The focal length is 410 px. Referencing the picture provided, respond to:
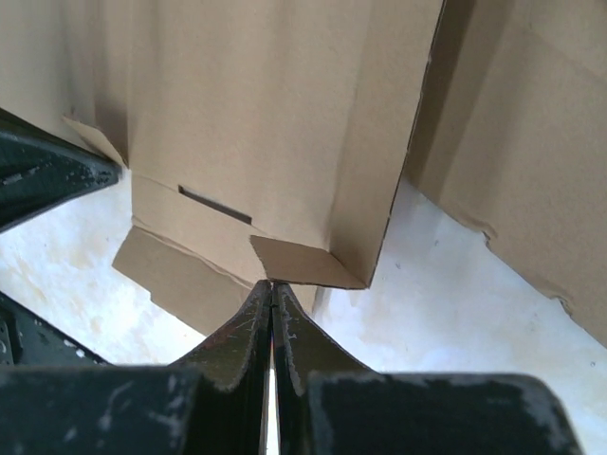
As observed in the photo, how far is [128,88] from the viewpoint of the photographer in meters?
0.218

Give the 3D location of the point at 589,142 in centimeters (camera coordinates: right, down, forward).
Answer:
(8.7, -2.6, 12.8)

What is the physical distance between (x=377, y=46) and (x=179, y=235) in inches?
5.64

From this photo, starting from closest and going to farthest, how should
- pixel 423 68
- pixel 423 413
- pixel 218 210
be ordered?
pixel 423 413
pixel 423 68
pixel 218 210

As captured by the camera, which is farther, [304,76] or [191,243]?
[191,243]

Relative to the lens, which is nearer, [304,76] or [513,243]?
[513,243]

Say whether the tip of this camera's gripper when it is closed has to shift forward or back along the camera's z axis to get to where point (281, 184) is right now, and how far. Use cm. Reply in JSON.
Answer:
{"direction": "forward", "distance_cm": 3.7}

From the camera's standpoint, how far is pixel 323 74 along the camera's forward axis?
16.2cm

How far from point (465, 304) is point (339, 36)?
0.114 m

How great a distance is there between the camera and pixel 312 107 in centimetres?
16.8

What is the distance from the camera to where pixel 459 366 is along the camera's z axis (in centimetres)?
17.0

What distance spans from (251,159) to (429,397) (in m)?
0.168

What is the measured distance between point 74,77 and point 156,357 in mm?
187

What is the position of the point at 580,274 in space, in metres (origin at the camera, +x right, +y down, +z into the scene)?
(0.091, 0.016, 0.139)

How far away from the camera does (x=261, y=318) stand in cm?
10.3

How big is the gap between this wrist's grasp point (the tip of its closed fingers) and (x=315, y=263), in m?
0.021

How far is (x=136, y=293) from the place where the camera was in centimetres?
26.6

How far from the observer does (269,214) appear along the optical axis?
193 millimetres

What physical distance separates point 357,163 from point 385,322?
7.1cm

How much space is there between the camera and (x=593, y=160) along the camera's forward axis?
0.129 m

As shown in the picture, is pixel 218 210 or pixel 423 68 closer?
pixel 423 68

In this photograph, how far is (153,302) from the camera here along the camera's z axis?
0.261 meters

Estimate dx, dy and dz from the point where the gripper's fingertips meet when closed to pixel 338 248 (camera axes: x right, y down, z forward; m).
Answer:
(0.026, -0.012, 0.027)

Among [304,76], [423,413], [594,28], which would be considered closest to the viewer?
[423,413]

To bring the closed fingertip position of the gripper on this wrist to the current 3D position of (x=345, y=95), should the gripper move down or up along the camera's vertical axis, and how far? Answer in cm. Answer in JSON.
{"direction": "up", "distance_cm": 7.3}

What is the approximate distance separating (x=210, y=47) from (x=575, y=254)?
16.7 centimetres

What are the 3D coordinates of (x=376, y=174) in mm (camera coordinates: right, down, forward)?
(28, -20, 160)
